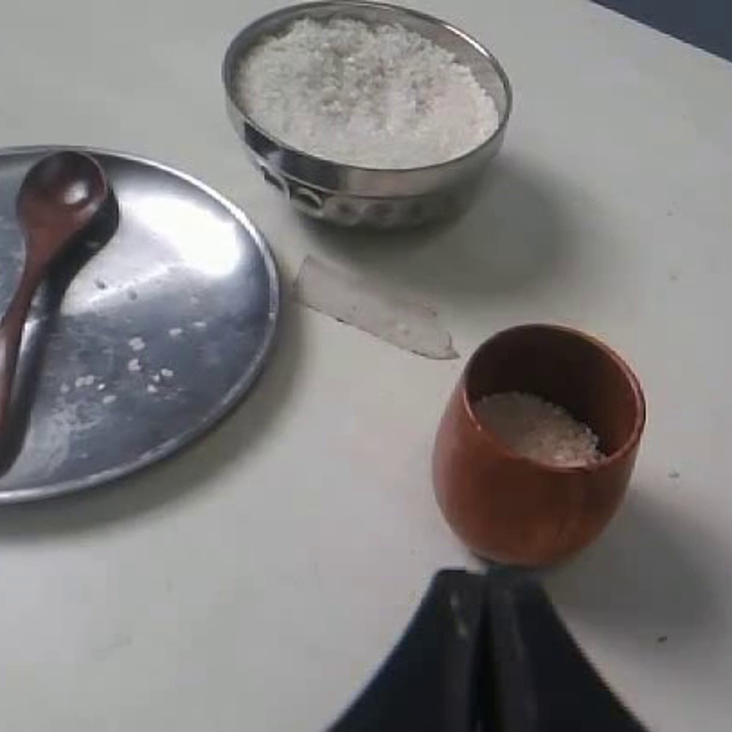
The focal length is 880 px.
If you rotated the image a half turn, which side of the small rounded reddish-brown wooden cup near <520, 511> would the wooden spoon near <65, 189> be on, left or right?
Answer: Right
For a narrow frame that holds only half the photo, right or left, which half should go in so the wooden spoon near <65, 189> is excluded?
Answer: Right
